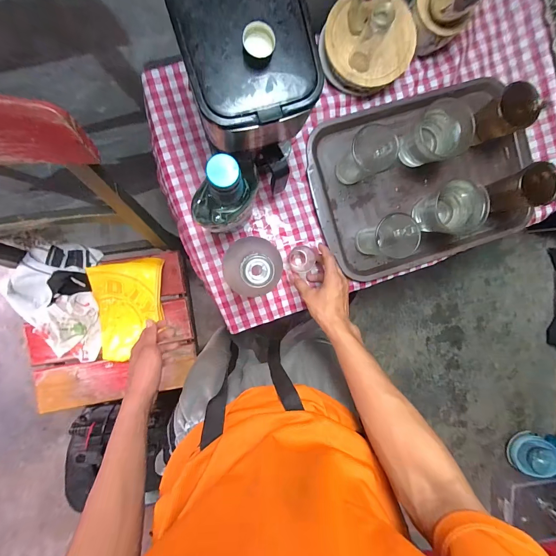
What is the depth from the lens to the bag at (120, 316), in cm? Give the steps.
Edges: (125, 260), (125, 361)
True span parallel to the image plane ≈ 25.6 cm
Span in the image = 361 − 260 = 101 px
Focal length ≈ 300 px
Distance = focal length × true span / span in the image = 300 × 25.6 / 101 = 76.0 cm
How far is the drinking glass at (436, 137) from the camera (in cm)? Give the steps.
Edges: (399, 140), (473, 140)
True span parallel to the image plane ≈ 13.2 cm
Span in the image = 473 − 399 = 74 px
Distance = focal length × true span / span in the image = 300 × 13.2 / 74 = 53.5 cm
